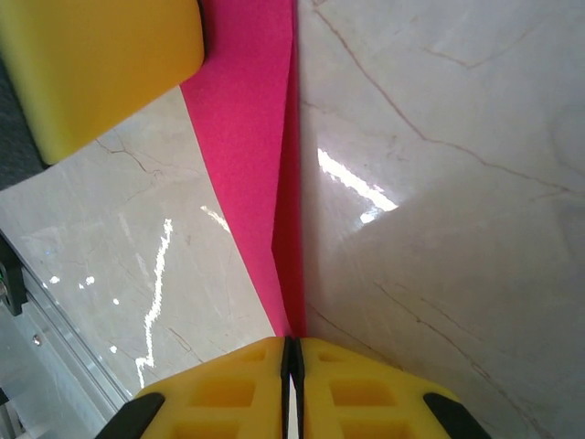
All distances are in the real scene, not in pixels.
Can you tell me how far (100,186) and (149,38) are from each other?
0.092 meters

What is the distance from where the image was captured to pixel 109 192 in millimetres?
136

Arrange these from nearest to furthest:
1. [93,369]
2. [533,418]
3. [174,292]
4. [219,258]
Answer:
[533,418], [219,258], [174,292], [93,369]

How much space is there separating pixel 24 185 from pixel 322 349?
19.5 cm

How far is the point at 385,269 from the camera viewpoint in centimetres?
7.3

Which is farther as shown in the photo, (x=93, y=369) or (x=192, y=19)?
(x=93, y=369)

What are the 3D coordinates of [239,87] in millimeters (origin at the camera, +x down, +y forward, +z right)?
(-29, 77, -10)

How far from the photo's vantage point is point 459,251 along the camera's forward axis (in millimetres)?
63

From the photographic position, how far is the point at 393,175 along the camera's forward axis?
0.065 meters

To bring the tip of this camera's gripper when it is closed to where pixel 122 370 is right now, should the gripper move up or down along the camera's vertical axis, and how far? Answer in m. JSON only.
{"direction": "down", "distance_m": 0.048}

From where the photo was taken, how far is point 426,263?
0.067 m

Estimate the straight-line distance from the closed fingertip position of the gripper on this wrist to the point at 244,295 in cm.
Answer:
2.3

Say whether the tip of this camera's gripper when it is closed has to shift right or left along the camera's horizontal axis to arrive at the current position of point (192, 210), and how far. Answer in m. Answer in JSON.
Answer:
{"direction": "left", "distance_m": 0.030}

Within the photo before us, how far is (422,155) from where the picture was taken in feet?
0.200

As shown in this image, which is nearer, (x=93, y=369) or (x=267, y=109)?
(x=267, y=109)

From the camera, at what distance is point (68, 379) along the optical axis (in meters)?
0.279

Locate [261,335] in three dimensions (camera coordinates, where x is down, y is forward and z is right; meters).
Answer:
(0.034, 0.107, -0.008)

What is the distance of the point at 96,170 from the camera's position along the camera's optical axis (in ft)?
0.446

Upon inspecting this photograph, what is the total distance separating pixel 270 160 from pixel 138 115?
0.053 m

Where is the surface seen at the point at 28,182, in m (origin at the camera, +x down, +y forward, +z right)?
(-0.020, 0.188, -0.137)

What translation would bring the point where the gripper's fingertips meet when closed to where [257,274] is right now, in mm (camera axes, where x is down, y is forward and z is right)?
(-21, 3, -10)

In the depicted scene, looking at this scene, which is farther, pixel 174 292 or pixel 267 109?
pixel 174 292

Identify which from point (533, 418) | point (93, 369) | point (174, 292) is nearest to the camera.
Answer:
point (533, 418)

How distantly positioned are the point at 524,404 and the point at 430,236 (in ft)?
0.115

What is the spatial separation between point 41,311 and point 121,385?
0.107m

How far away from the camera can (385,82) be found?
0.199ft

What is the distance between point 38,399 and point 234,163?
469 mm
